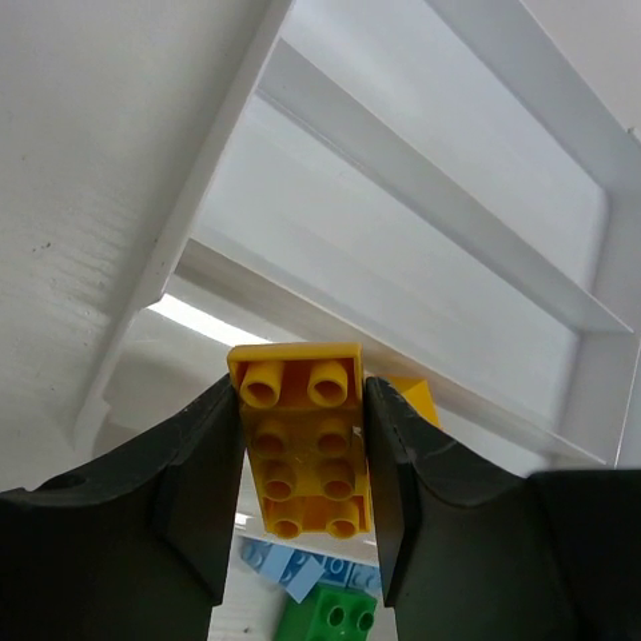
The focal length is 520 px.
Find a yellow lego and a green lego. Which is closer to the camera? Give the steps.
Yellow lego: at (299, 390), depth ≈ 12.9 cm
Green lego: at (333, 613), depth ≈ 20.7 cm
Compare the depths: 12.9 < 20.7
Answer: yellow lego
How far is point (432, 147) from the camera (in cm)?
26.0
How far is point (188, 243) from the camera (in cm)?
16.6
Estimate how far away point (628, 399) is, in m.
0.295
